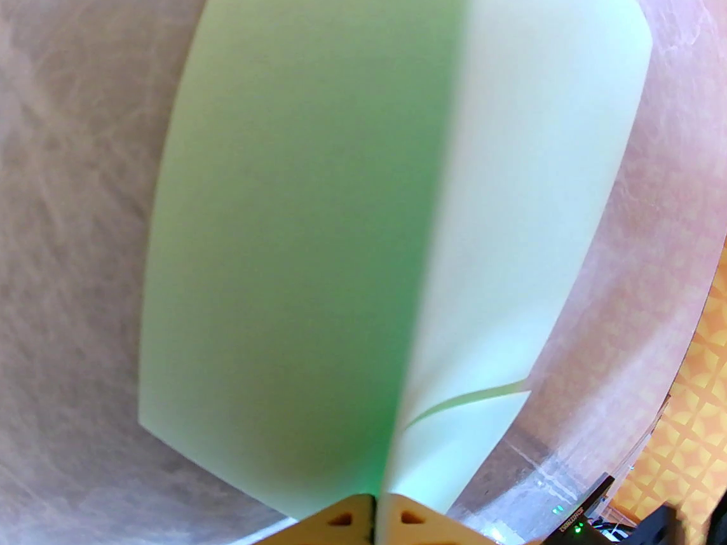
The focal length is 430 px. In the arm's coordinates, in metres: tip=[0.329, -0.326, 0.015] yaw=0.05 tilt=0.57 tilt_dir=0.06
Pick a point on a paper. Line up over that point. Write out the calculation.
Paper: at (398, 138)
Going straight down, the gripper lands at: (338, 489)
Offset right in the picture ≈ 0.010 m
Offset up in the picture ≈ 0.075 m
Picture right, in the arm's axes = (cos(yaw), sin(yaw)) = (cos(0.05), sin(0.05)) = (0.999, 0.050)
Picture up, in the arm's axes = (-sin(yaw), cos(yaw)) = (-0.050, 0.999)
Move = offset right × picture right + offset up × picture up = 0.010 × (0.999, 0.050) + 0.075 × (-0.050, 0.999) = (0.006, 0.075) m
Target = tip + move = (0.329, -0.326) + (0.006, 0.075) = (0.335, -0.251) m
Length of the move = √(0.006² + 0.075²) = 0.075 m
Already lined up (within 0.02 m)? 0.075 ≥ 0.02, so no
